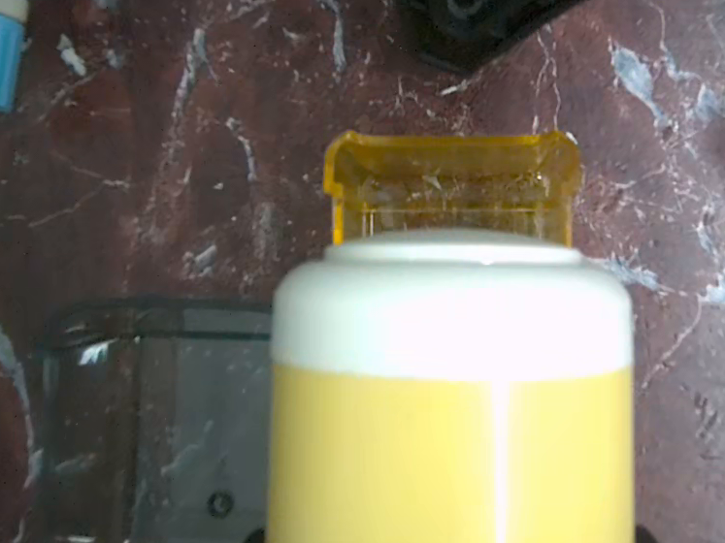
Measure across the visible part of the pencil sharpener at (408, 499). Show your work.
True size ~ 4.2 cm
Endpoints: (269, 499), (634, 499)
Apparent size = 634 - 269 = 365 px
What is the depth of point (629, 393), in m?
0.08
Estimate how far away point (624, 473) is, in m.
0.08
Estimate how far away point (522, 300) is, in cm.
7.1
